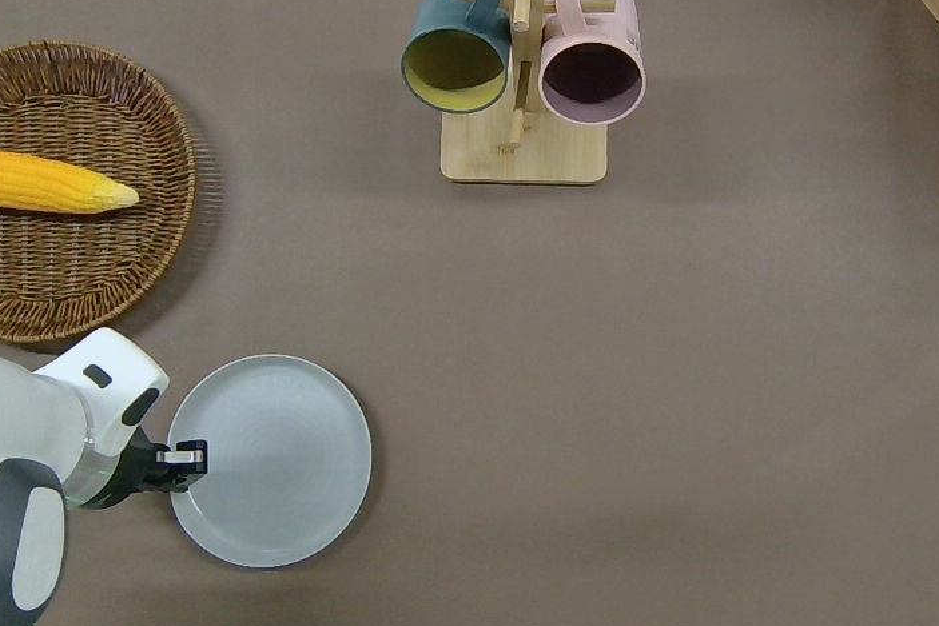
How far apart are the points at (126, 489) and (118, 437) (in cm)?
6.9
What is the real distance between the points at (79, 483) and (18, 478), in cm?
9.5
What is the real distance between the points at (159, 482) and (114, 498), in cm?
7.2
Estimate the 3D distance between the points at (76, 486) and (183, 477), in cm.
15.1
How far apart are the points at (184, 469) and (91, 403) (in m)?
0.137
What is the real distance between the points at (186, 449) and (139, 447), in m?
0.062
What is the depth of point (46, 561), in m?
0.544
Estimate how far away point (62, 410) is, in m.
0.598
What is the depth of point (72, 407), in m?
0.608
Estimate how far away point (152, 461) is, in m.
0.711
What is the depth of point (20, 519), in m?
0.522
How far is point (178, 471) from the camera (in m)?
0.781
